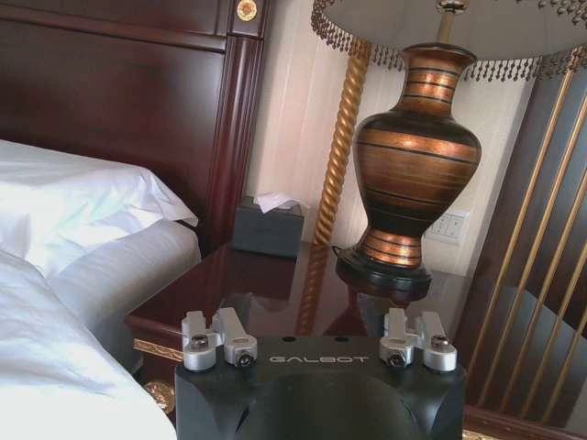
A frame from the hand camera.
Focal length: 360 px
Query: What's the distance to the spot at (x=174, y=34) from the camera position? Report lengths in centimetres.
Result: 86.7 cm.
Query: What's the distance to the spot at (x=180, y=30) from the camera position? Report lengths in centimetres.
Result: 86.7 cm.
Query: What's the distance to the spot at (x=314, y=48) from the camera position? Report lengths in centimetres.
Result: 92.4 cm.
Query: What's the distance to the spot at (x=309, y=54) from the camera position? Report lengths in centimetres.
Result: 92.9 cm.
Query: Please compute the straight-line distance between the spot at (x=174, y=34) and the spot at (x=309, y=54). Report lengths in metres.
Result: 0.337 m.
